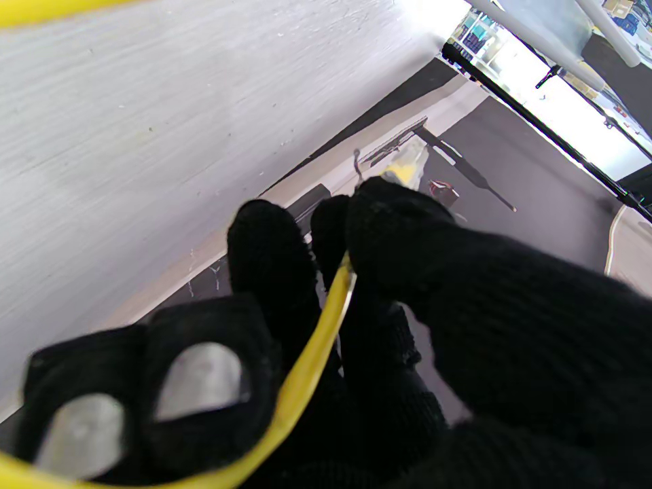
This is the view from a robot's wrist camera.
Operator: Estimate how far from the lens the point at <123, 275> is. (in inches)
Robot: Estimated at 13.7 inches.
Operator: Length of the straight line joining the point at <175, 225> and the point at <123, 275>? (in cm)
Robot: They're about 6.6 centimetres apart.
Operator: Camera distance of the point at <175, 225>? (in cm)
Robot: Roughly 36.1 centimetres.
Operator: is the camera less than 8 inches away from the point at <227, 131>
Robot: No.
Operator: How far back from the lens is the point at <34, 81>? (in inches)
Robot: 5.6 inches, roughly.
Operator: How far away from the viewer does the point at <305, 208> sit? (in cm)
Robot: 56.2 centimetres, roughly.
